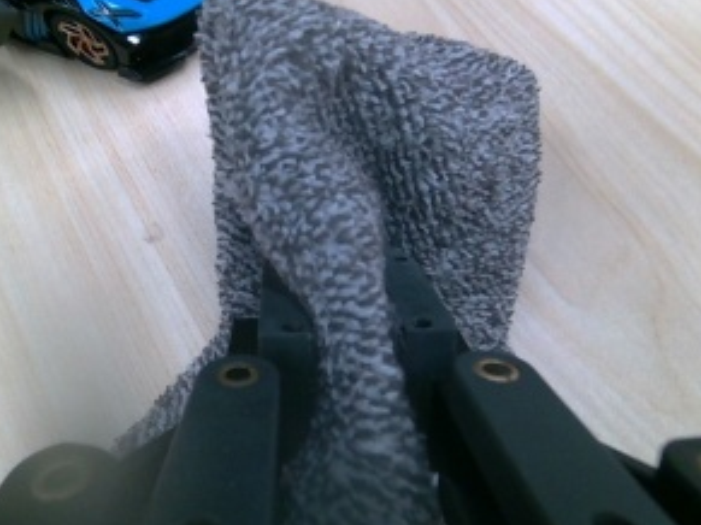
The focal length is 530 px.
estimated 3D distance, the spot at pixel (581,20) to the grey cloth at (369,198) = 129 mm.
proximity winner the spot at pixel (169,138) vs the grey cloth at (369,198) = The grey cloth at (369,198).
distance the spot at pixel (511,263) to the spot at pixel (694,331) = 58 mm.
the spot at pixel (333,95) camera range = 94 mm.
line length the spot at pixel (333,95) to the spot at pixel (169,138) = 78 mm.
